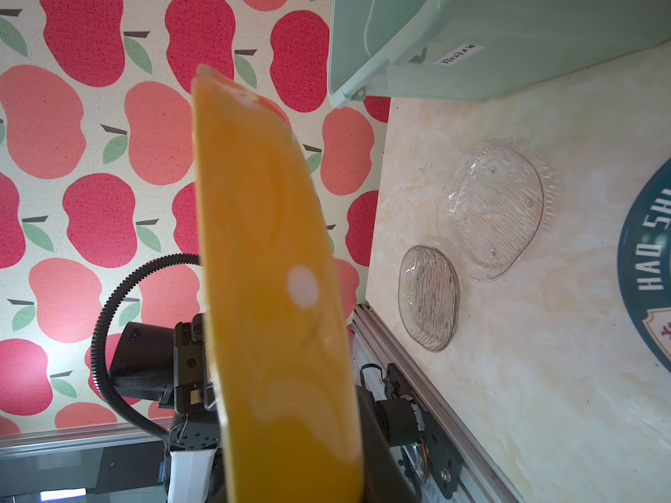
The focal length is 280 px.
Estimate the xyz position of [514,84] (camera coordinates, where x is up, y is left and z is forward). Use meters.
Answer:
(0.159, -0.179, 0.293)

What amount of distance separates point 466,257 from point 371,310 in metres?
0.361

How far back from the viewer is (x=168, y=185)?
0.569 m

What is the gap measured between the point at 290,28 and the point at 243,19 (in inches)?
3.80

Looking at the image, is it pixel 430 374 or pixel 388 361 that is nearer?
pixel 430 374

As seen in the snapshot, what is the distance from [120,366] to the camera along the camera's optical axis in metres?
0.243

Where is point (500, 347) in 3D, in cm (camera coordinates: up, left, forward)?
(-10.2, -18.6, 34.2)

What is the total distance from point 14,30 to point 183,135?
303 mm

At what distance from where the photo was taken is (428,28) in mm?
163

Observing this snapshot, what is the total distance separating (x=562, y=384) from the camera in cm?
27.9

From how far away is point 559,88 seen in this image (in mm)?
276

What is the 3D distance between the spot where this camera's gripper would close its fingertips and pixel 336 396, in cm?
4.4

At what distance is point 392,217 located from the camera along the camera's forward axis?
58.2 cm

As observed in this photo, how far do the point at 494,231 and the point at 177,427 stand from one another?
40.7 cm

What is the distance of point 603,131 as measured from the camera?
9.64 inches

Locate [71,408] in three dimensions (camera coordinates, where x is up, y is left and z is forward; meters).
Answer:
(-0.348, 0.629, 0.633)

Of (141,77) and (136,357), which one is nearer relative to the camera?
(136,357)

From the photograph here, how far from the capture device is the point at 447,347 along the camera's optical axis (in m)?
0.427

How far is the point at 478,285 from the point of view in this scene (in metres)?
0.371

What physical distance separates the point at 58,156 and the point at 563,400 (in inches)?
32.69

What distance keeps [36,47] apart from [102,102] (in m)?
0.123

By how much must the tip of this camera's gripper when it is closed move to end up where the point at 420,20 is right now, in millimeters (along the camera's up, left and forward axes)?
(173, -58, 68)

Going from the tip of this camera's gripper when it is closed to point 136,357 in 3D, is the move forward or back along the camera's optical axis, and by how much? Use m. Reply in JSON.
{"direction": "forward", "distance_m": 0.154}

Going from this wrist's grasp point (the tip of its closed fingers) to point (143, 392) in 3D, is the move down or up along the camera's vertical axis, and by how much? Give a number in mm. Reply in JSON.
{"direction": "down", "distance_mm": 83}

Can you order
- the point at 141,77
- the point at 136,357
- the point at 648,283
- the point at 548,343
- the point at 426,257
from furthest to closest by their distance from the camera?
the point at 141,77 → the point at 426,257 → the point at 548,343 → the point at 136,357 → the point at 648,283

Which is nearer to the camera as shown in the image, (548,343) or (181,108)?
(548,343)

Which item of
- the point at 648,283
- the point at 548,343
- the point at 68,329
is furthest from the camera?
the point at 68,329
